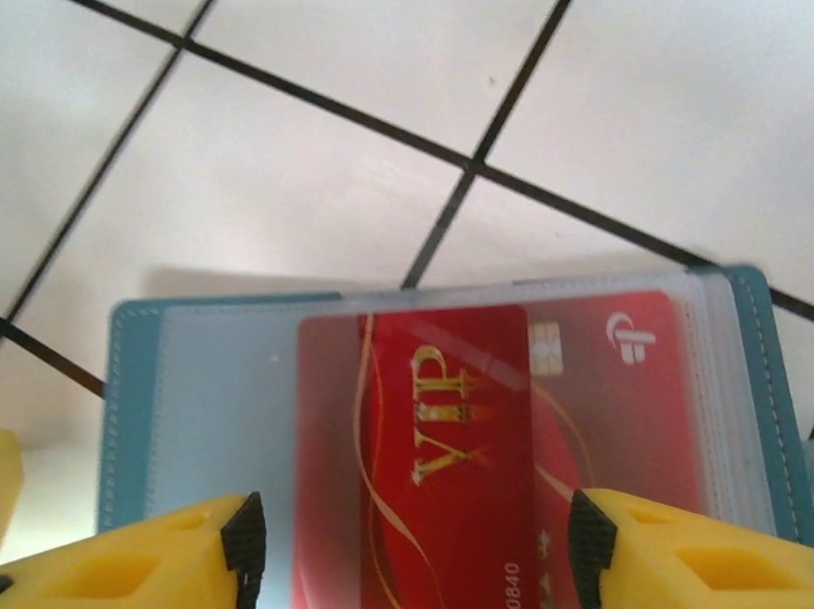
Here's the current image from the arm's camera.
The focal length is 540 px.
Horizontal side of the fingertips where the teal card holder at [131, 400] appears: left
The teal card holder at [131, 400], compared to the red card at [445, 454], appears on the left side in the image.
